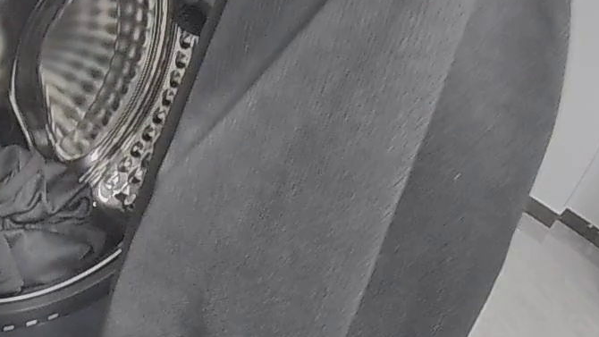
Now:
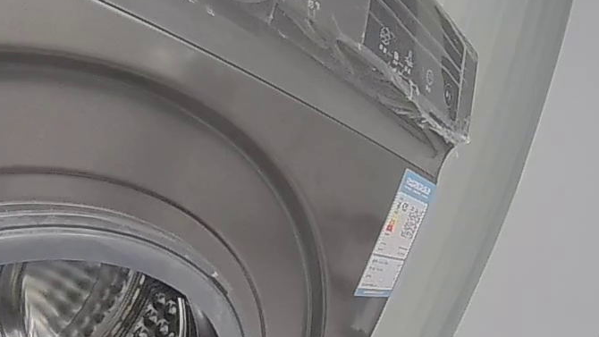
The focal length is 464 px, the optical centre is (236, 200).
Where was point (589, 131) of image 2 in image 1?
out of view
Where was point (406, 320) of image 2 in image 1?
hidden
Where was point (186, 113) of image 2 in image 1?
out of view
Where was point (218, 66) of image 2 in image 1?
out of view
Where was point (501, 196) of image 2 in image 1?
hidden
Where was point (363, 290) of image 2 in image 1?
hidden
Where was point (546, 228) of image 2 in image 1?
hidden
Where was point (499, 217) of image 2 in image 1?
hidden
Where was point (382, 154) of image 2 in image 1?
out of view
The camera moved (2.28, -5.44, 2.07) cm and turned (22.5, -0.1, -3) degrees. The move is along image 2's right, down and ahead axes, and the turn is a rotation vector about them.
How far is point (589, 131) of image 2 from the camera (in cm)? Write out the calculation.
In image 1: out of view, so can't triangulate
Estimated depth ≈ 204.4 cm
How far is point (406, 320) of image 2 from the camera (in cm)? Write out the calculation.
In image 1: hidden, so can't triangulate
Estimated depth ≈ 185.5 cm
